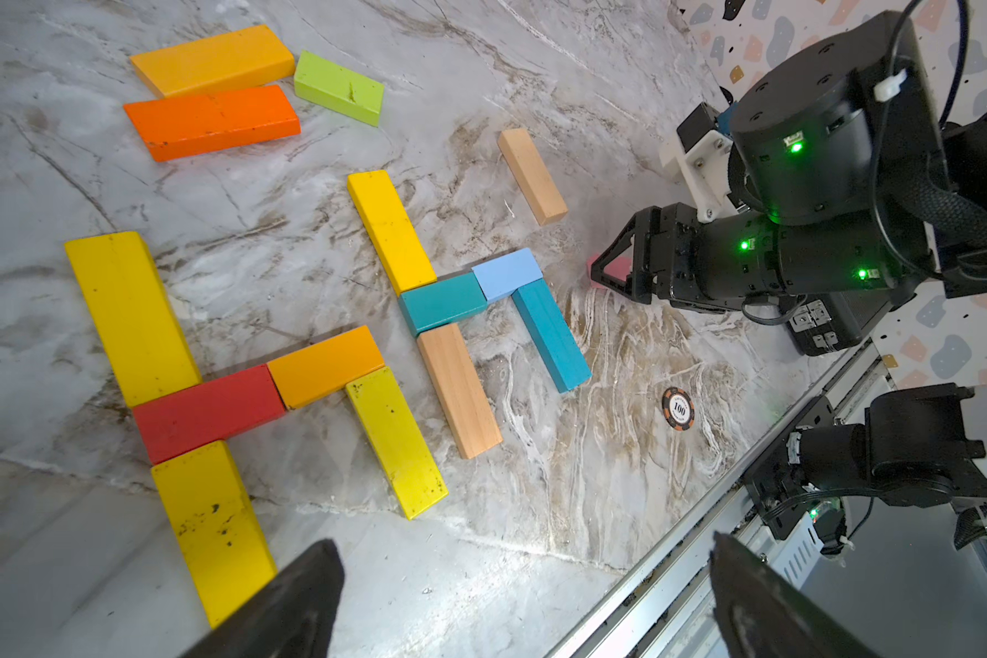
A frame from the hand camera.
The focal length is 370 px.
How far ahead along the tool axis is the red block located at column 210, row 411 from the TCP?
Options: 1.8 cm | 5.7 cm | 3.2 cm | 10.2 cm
10.2 cm
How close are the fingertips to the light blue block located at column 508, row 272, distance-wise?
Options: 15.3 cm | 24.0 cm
24.0 cm
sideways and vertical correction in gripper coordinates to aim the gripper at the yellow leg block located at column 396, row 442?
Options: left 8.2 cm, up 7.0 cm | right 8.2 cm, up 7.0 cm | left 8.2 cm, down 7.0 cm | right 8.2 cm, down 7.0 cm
left 8.2 cm, down 7.0 cm
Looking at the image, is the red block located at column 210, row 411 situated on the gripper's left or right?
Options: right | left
left
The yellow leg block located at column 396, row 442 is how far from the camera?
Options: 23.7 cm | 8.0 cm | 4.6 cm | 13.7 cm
23.7 cm
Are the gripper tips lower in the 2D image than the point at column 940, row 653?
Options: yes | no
no
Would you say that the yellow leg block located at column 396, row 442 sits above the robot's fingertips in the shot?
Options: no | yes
yes
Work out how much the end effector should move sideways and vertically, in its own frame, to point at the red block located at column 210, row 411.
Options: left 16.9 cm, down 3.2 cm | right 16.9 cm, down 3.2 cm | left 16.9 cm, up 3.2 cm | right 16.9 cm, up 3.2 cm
left 16.9 cm, down 3.2 cm
